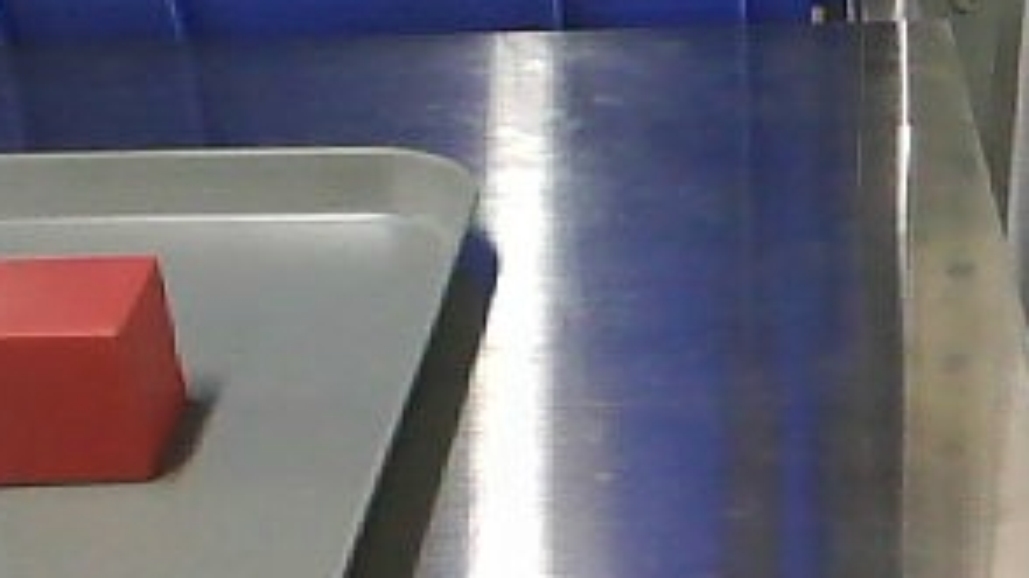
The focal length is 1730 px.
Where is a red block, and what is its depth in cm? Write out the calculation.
Location: (64, 373)
Edges: (59, 262), (67, 482)
Apparent size = √((67 − 59)² + (482 − 262)²) = 220 px
Actual size ≈ 4.6 cm
Distance = focal length × actual size / apparent size = 1730 × 4.6 / 220 = 36.2 cm
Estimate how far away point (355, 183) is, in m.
0.47
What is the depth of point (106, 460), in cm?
36.1
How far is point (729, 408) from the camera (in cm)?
38.8
